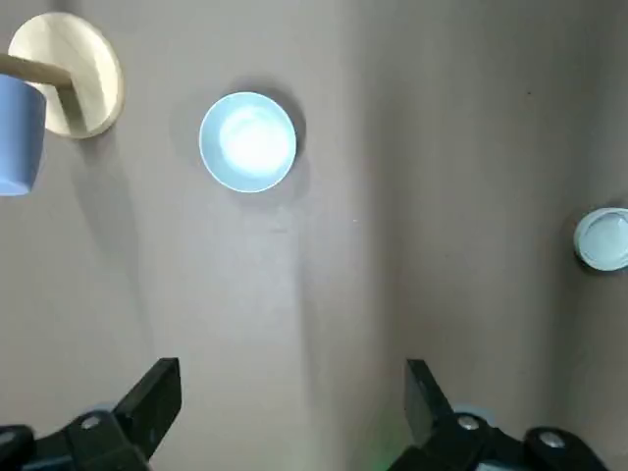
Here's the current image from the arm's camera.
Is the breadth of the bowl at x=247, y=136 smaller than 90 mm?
no
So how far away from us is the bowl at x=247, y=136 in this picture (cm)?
50.2 cm
